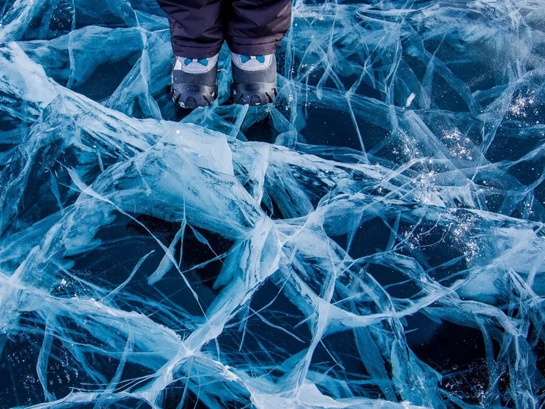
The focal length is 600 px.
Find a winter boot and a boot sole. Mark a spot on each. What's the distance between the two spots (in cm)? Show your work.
Winter boot: pixel (194, 81), depth ≈ 159.0 cm
Boot sole: pixel (255, 93), depth ≈ 160.9 cm
Difference in the image plane ≈ 16.4 cm
Depth difference = 160.9 - 159.0 = 1.9 cm
Straight-line distance = √(difference in the image plane² + depth difference²) = √(16.4² + 1.9²) = 16.5 cm
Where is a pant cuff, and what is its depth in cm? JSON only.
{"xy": [253, 45], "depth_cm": 154.5}
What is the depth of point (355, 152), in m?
1.59
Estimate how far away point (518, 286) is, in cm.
143.1
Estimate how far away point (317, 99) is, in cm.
167.8
